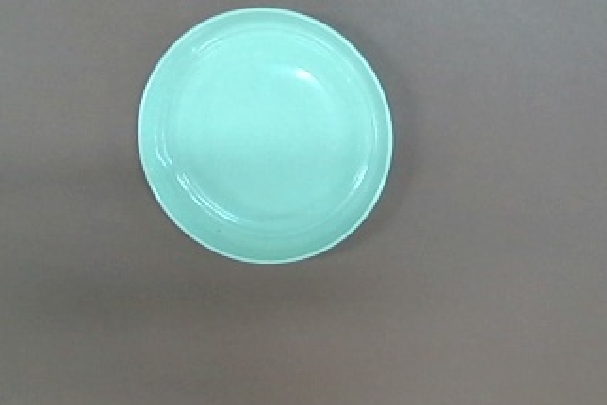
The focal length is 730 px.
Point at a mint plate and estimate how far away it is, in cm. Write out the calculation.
Position in the image: (266, 134)
Opposite edges: (265, 8), (265, 264)
Size in the image = 264 - 8 = 256 px
True size ≈ 19.9 cm
Depth = focal length · true size / size in the image = 730 · 19.9 / 256 = 56.7 cm
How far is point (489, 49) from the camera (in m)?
0.566
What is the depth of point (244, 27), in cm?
55.7
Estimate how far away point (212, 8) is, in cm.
56.5
